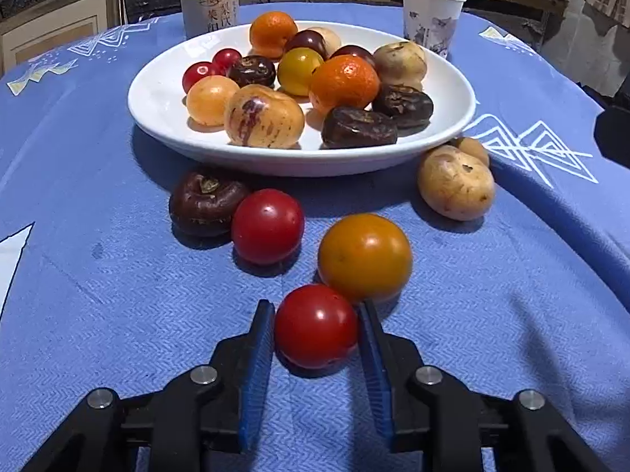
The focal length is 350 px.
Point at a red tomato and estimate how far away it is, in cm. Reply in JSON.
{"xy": [314, 321], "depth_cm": 11.3}
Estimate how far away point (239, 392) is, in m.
0.076
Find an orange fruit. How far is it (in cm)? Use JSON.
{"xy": [342, 80], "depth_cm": 19.8}
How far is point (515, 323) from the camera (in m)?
0.137
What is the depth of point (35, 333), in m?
0.123
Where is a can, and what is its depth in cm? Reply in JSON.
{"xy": [208, 0], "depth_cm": 29.1}
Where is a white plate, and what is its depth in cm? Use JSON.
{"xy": [156, 90], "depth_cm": 22.8}
